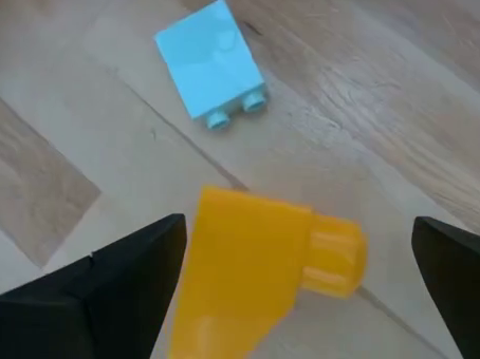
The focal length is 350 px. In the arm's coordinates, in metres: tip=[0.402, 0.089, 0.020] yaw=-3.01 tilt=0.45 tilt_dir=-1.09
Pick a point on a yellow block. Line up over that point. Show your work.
Yellow block: pixel (270, 248)
Going straight down, the gripper lands at: (303, 229)
Gap right in the picture ≈ -0.011 m
Gap up in the picture ≈ -0.006 m
Picture right, in the arm's axes = (cos(yaw), sin(yaw)) = (cos(-3.01), sin(-3.01)) = (-0.991, -0.131)
Picture up, in the arm's axes = (-sin(yaw), cos(yaw)) = (0.131, -0.991)
Move = gap right × picture right + gap up × picture up = -0.011 × (-0.991, -0.131) + (-0.006) × (0.131, -0.991) = (0.010, 0.007) m
New position = tip + move = (0.402, 0.089) + (0.010, 0.007) = (0.412, 0.096) m
Distance to move = √(0.010² + 0.007²) = 0.012 m
Lined up already (within 0.02 m)? 0.012 < 0.02, so yes
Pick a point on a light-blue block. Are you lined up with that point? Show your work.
Light-blue block: pixel (203, 49)
Going straight down, the gripper lands at: (303, 229)
Gap right in the picture ≈ -0.039 m
Gap up in the picture ≈ 0.068 m
Picture right, in the arm's axes = (cos(yaw), sin(yaw)) = (cos(-3.01), sin(-3.01)) = (-0.991, -0.131)
Picture up, in the arm's axes = (-sin(yaw), cos(yaw)) = (0.131, -0.991)
Move = gap right × picture right + gap up × picture up = -0.039 × (-0.991, -0.131) + 0.068 × (0.131, -0.991) = (0.048, -0.062) m
New position = tip + move = (0.402, 0.089) + (0.048, -0.062) = (0.450, 0.027) m
Distance to move = √(0.048² + (-0.062)²) = 0.078 m
Lined up (within 0.02 m)? 0.078 ≥ 0.02, so no
